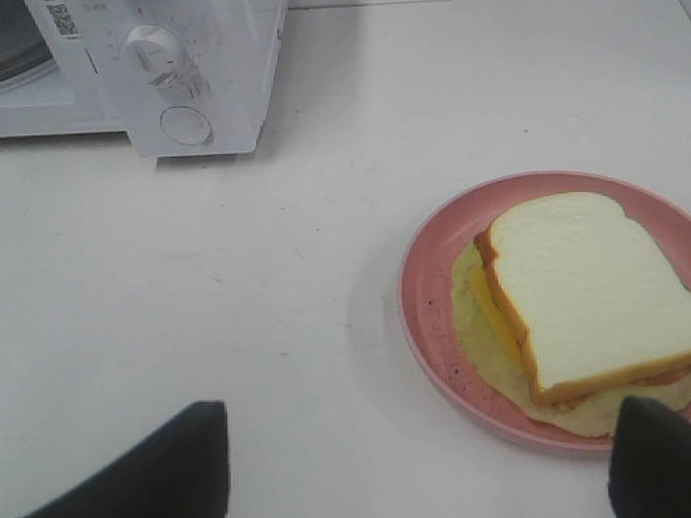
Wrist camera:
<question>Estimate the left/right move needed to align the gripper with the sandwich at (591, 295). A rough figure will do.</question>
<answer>103 millimetres to the right</answer>
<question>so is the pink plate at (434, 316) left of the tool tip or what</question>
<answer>no</answer>
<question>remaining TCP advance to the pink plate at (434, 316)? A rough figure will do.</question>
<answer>287 millimetres</answer>
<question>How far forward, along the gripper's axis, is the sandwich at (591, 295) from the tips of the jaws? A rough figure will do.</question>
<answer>242 millimetres</answer>
